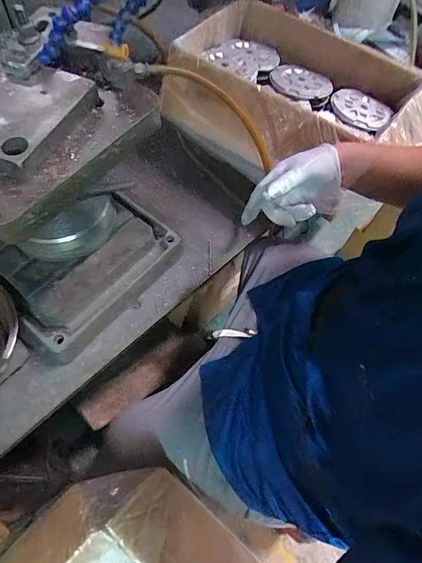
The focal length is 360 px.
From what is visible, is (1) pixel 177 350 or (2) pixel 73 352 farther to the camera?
(1) pixel 177 350

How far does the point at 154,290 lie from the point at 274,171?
1.055ft

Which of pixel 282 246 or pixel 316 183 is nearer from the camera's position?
pixel 316 183

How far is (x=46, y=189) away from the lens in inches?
14.74

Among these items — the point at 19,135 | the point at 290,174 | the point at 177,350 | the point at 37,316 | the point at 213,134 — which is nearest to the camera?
the point at 19,135

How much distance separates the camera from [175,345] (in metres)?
1.076

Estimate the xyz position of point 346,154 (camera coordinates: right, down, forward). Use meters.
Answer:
(0.179, -0.167, 0.468)

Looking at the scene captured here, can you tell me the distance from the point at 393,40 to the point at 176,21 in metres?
0.641

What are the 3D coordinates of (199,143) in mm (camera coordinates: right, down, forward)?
(-25, -285, 732)

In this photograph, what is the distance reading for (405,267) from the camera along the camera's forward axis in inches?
13.19

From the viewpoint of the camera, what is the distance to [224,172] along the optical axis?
769mm

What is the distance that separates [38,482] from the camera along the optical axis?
820mm

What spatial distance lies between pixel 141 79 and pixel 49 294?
1.150 feet

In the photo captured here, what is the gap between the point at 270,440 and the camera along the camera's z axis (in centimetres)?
47.4

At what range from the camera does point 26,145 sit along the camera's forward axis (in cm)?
37.8

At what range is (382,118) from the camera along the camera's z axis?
711 millimetres

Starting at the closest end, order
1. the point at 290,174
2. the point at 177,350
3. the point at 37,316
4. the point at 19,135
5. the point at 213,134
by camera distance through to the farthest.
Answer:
1. the point at 19,135
2. the point at 290,174
3. the point at 37,316
4. the point at 213,134
5. the point at 177,350

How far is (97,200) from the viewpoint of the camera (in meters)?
0.610

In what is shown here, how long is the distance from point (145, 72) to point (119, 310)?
0.374 metres

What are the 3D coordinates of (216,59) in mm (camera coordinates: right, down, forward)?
(11, -457, 733)

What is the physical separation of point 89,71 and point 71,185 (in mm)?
183

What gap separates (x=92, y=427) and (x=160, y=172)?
0.572 meters

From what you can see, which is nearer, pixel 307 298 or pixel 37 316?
pixel 307 298
